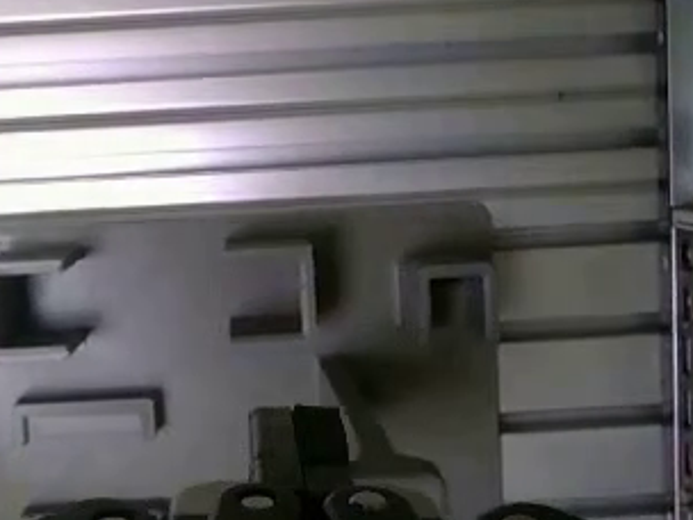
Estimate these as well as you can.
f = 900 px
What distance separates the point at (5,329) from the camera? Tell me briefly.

13.3 in, roughly.

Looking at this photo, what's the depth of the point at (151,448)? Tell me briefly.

Depth: 14.7 in.

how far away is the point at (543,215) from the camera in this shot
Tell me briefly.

I'd estimate 15.4 in.

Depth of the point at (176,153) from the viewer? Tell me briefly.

Depth: 14.5 in.

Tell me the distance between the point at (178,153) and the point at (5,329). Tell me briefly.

Somewhere around 3.9 in.

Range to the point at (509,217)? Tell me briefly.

It's 15.4 in away.

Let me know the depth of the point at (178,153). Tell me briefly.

Its depth is about 14.5 in.

